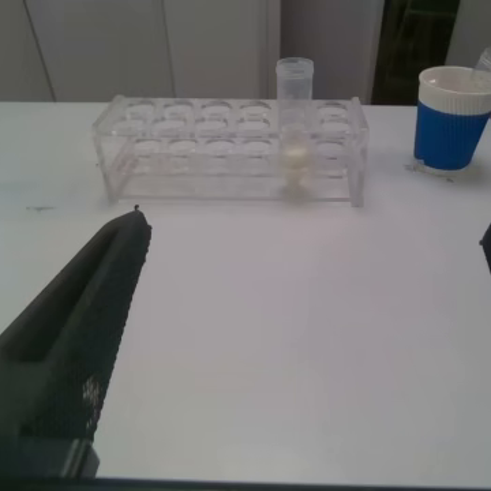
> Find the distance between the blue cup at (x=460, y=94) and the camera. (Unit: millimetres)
Approximately 395mm.
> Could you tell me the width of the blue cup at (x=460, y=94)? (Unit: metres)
Approximately 0.063m.
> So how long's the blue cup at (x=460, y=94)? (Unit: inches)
Approximately 4.1in.
